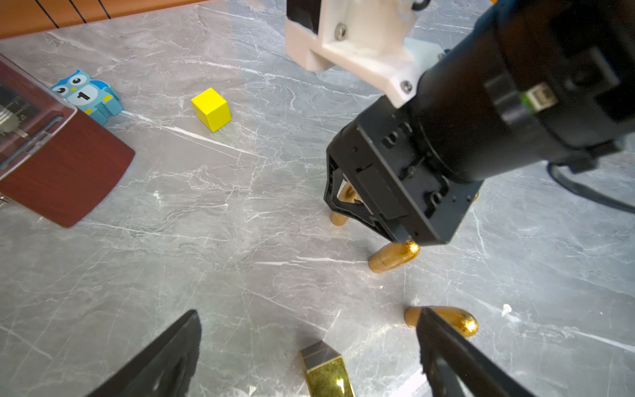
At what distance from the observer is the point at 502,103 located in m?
0.079

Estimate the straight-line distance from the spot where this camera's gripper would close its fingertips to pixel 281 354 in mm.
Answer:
122

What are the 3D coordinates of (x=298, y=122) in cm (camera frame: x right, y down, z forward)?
(-1.6, -8.8, 29.5)

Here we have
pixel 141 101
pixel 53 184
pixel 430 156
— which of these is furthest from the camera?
pixel 141 101

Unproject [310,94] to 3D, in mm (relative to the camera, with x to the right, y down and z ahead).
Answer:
(-1, -133, 318)

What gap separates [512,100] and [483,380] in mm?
84

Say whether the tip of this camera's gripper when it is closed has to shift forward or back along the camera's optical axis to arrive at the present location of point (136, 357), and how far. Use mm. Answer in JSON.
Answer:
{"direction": "back", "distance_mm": 28}

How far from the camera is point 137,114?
0.275m

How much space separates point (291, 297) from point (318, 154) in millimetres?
156

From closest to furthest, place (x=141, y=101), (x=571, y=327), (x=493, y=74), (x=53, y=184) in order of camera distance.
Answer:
(x=493, y=74) → (x=53, y=184) → (x=571, y=327) → (x=141, y=101)

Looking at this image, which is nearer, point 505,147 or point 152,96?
point 505,147

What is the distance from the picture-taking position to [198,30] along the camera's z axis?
13.98 inches

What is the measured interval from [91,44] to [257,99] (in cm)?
25.6

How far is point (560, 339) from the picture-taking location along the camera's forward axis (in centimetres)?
21.4

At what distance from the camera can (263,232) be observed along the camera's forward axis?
9.02 inches

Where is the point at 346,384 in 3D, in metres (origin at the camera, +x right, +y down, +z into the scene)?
(0.021, 0.108, 0.134)

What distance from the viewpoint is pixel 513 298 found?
22.6 centimetres

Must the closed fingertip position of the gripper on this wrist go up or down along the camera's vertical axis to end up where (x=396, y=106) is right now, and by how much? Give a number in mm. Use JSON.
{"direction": "up", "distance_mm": 87}

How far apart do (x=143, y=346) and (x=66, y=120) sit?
186 millimetres

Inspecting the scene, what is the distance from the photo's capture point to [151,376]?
0.211ft

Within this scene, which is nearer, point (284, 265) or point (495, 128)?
point (495, 128)

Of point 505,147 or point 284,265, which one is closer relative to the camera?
point 505,147

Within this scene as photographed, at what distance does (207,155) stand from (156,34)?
0.234 meters

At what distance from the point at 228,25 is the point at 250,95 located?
0.157 meters

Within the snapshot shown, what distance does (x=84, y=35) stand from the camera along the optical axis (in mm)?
326

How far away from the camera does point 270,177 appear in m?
0.256

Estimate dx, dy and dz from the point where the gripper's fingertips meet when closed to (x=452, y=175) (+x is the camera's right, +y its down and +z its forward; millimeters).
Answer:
(69, -59, 14)
